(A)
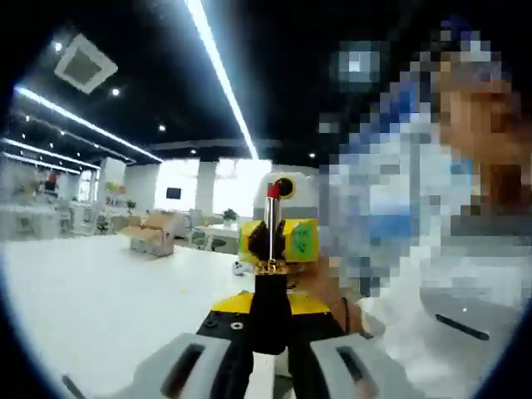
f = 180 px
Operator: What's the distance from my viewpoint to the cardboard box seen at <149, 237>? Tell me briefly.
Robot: I'd estimate 0.66 m.
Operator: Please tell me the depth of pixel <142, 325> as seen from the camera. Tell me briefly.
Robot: The camera is 0.23 m from pixel <142, 325>.
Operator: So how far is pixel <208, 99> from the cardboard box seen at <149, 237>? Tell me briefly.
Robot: Just about 3.17 m.
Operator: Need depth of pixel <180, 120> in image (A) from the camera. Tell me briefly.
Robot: About 3.43 m from the camera.
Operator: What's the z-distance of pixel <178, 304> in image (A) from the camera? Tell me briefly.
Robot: Looks like 0.36 m.
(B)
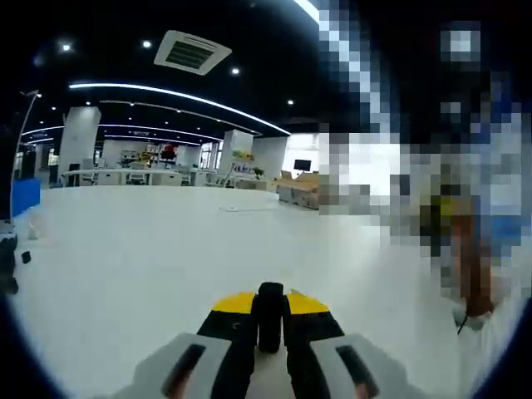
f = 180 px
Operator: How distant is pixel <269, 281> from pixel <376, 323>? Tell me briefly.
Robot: Looks like 0.16 m.
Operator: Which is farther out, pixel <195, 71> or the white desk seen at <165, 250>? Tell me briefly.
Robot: Pixel <195, 71>.
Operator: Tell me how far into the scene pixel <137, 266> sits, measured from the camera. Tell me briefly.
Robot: That's 0.18 m.
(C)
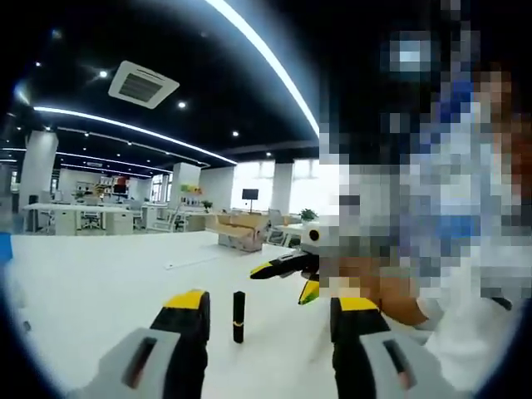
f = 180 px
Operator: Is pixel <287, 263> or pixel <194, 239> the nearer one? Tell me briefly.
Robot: Should be pixel <287, 263>.
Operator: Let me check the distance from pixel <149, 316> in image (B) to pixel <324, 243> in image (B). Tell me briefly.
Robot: Looks like 0.39 m.
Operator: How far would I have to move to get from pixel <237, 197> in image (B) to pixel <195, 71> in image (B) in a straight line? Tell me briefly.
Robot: Roughly 2.80 m.
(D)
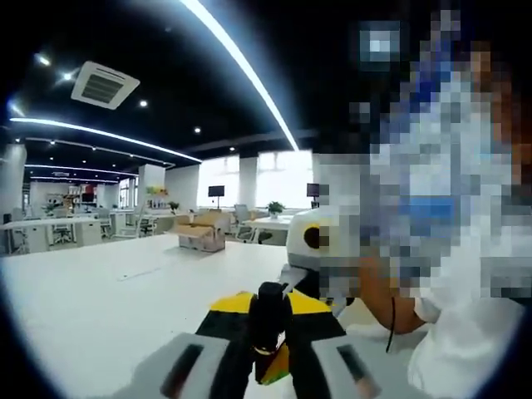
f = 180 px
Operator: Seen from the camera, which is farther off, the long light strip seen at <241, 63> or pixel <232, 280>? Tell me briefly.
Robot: The long light strip seen at <241, 63> lies farther out.
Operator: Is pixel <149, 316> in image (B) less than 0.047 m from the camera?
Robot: Nope
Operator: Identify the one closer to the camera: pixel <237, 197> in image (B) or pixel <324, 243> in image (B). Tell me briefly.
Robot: Pixel <324, 243> in image (B), by the look of it.
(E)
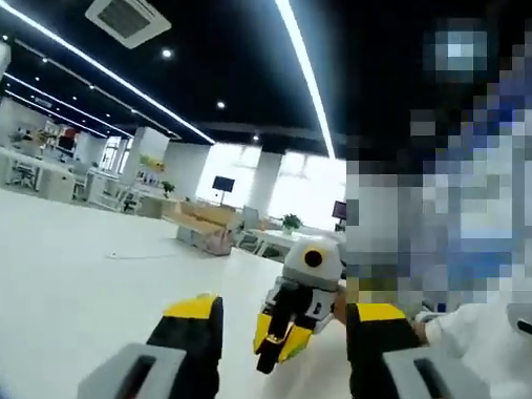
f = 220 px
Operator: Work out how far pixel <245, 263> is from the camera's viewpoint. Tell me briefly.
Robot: Estimated at 0.90 m.
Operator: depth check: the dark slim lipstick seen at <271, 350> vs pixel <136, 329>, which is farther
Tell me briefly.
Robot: It's pixel <136, 329>.
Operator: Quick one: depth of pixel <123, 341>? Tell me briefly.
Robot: 0.22 m from the camera.
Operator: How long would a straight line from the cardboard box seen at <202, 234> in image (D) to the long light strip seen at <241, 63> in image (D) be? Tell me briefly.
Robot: 2.04 m
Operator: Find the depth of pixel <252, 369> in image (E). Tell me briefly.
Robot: Estimated at 0.25 m.
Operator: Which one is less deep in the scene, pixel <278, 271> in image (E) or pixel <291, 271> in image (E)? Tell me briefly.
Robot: Pixel <291, 271> in image (E) is nearer.
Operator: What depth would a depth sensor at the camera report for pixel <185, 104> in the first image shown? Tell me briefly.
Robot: Looks like 2.88 m.
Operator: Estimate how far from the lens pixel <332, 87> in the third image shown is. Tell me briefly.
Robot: It's roughly 2.24 m from the lens.
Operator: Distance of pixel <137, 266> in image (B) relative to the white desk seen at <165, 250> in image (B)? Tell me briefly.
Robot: Around 0.07 m.
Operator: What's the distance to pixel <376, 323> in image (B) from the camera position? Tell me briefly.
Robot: Depth: 0.15 m.
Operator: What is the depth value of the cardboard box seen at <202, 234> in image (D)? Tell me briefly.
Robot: Roughly 0.77 m.
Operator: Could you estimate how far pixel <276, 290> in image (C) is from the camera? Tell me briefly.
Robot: It's about 0.49 m away.
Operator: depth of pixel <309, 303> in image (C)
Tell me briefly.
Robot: Somewhere near 0.41 m.
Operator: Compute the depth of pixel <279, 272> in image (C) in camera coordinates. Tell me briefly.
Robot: That's 0.33 m.
